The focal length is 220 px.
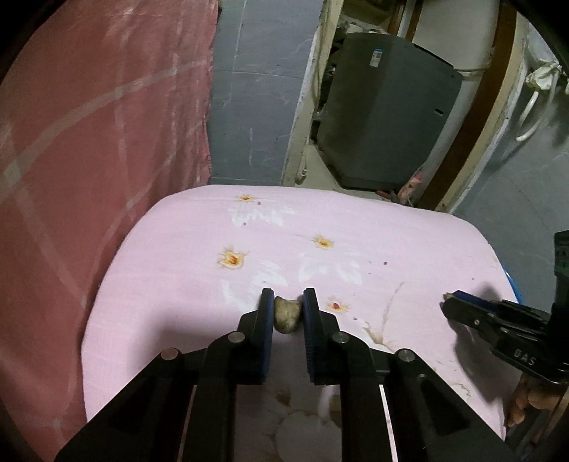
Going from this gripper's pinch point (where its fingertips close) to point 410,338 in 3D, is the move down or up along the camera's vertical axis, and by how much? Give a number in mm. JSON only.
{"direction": "down", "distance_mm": 37}

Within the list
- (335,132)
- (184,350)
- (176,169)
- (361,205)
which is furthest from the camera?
(335,132)

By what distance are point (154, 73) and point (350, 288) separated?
0.25 m

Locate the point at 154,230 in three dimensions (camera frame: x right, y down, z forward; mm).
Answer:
(-99, -7, 143)

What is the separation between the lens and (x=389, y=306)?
14.3 centimetres

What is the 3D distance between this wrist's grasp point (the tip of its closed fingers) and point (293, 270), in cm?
1.9

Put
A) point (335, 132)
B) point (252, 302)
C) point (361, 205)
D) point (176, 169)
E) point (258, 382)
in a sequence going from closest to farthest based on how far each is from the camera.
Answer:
1. point (258, 382)
2. point (252, 302)
3. point (361, 205)
4. point (176, 169)
5. point (335, 132)

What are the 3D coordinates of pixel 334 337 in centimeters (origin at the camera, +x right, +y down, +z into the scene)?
(1.9, 3.8, 7.6)

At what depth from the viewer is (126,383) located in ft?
0.24

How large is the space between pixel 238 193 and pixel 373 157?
39.06 inches

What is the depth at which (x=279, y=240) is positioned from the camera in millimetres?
151

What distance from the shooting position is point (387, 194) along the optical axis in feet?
3.83

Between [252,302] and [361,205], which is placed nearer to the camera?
[252,302]

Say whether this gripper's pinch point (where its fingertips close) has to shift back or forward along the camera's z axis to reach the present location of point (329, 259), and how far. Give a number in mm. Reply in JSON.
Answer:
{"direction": "forward", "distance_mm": 23}

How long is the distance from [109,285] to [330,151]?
1270 mm

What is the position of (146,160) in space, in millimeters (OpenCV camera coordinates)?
(-137, -78, 173)

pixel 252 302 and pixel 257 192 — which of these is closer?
pixel 252 302

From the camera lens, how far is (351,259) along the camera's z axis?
0.16 meters

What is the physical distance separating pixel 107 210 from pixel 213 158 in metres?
0.45

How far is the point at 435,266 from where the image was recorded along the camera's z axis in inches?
7.01

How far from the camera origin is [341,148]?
106.0 centimetres

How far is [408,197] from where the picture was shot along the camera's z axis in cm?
108.7

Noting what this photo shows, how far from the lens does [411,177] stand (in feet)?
3.46

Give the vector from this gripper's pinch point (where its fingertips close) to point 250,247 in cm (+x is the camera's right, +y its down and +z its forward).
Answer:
(-2.2, -3.0, 1.1)

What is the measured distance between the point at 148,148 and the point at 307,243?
0.582 ft

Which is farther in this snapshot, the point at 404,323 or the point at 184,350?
the point at 404,323

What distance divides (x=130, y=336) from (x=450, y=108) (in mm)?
1373
